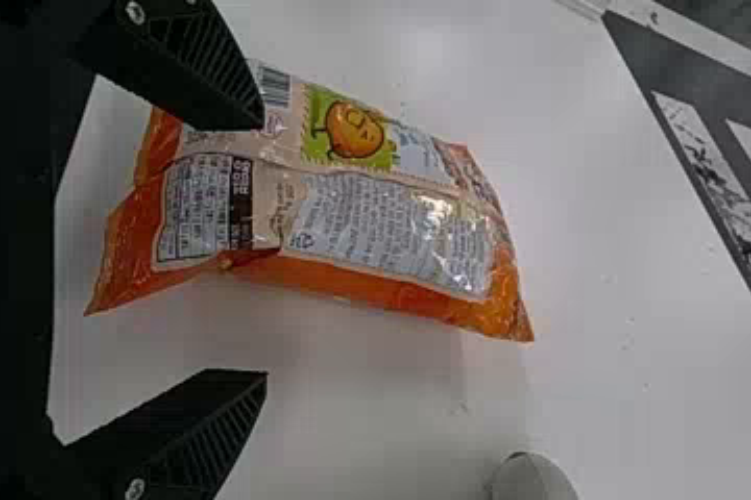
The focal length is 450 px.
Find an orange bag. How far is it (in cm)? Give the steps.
Position in the image: (326, 203)
Endpoints: (136, 186), (500, 209)
Apparent span = √((500 - 136)² + (209 - 186)²) = 365 px
True span ≈ 19.9 cm
Depth = focal length × true span / apparent span = 450 × 19.9 / 365 = 24.5 cm
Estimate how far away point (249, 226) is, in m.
0.203
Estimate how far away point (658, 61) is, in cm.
302.0
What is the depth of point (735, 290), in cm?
46.8
